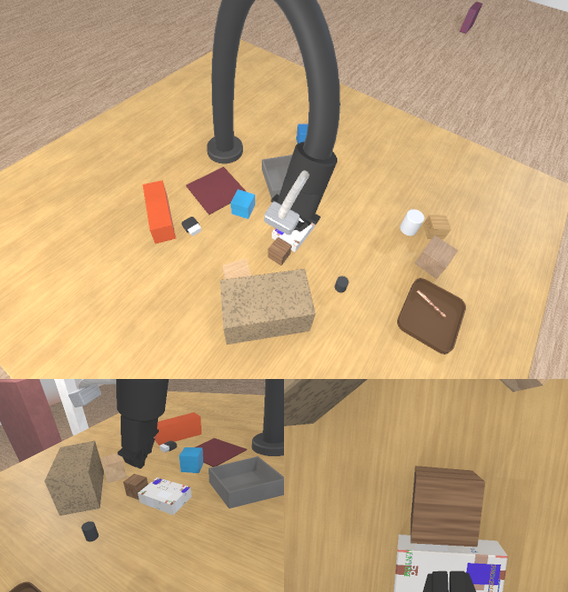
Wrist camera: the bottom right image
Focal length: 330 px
Q: Is it more than 3 inches from the camera to the box seen at (448, 558)?
A: yes
Q: The cube seen at (446, 507) — depth? Answer in inches. No need to be exact. Leave out the unit.
A: 6
Q: How far away does the surface at (544, 547) sit from the point where this was shot? Answer in inches. No need to be exact. Leave out the unit.
A: 8
Q: depth from camera for the surface at (409, 483)
Answer in inches. No need to be exact. Leave out the unit.
A: 8
Q: How far is the box seen at (448, 558) away from the surface at (456, 379)? Answer in inches. No need to be exact. Leave out the unit.
A: 4
